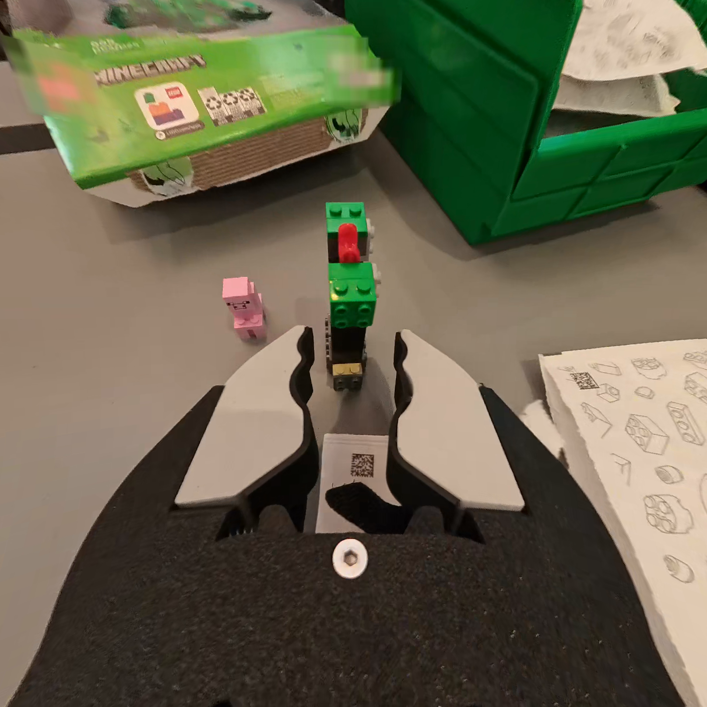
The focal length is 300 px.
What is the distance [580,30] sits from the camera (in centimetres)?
20.3

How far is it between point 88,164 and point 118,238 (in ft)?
0.20

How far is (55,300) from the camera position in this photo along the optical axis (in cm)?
19.0

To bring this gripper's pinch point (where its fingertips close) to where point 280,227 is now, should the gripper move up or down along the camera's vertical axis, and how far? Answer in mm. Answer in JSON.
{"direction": "up", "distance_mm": 88}

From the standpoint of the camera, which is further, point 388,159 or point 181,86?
point 388,159

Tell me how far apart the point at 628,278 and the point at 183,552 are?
303 mm

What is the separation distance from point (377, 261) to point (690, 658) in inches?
9.25

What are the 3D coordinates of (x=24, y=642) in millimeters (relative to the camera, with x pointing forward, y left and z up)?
(115, 128, -112)

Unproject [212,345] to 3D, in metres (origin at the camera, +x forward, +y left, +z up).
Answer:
(0.180, 0.086, 0.005)

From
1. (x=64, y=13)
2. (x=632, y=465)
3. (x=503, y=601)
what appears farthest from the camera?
(x=64, y=13)

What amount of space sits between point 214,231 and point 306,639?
0.25m

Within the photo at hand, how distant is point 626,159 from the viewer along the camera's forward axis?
0.18 m

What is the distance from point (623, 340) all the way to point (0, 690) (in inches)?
13.58

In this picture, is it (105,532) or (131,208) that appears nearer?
(105,532)

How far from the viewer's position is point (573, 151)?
15.8 cm

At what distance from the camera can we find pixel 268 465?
68 mm

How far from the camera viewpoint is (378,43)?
249mm

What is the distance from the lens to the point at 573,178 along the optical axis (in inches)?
6.94

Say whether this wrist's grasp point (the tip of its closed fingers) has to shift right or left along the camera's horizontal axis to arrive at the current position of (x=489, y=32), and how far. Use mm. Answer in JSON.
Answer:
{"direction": "right", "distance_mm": 69}

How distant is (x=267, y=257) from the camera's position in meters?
0.21

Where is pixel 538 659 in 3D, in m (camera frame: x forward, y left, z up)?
(0.040, -0.025, -0.041)

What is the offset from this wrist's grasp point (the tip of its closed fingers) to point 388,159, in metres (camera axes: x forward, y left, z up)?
(0.137, -0.033, 0.173)

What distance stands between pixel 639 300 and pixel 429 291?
0.493 feet

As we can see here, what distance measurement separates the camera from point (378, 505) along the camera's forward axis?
0.14 metres

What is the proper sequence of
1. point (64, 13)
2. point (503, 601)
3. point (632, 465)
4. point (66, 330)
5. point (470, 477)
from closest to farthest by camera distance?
1. point (503, 601)
2. point (470, 477)
3. point (632, 465)
4. point (66, 330)
5. point (64, 13)

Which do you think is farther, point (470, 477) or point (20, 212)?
point (20, 212)

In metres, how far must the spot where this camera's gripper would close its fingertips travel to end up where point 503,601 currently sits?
0.11
